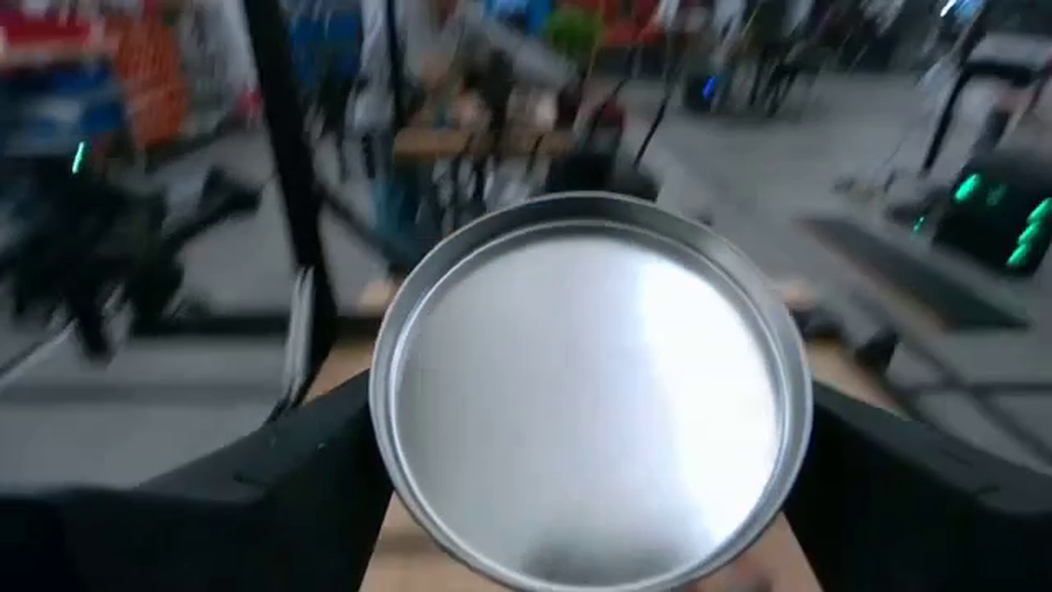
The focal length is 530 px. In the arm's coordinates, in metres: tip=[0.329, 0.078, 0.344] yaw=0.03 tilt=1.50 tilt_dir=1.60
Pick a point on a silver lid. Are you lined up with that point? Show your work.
Silver lid: pixel (589, 393)
Going straight down, the gripper lands at: (578, 383)
Gap right in the picture ≈ 0.000 m
Gap up in the picture ≈ -0.018 m
Picture right, in the arm's axes = (cos(yaw), sin(yaw)) = (cos(0.03), sin(0.03)) = (1.000, 0.030)
Picture up, in the arm's axes = (-sin(yaw), cos(yaw)) = (-0.030, 1.000)
Move = gap right · picture right + gap up · picture up = 0.000 · (1.000, 0.030) + (-0.018) · (-0.030, 1.000) = (0.001, -0.018) m
Goal = tip + move = (0.329, 0.078) + (0.001, -0.018) = (0.330, 0.060) m
Distance to move = √(0.001² + (-0.018)²) = 0.018 m
Lined up (within 0.02 m)? 0.018 < 0.02, so yes
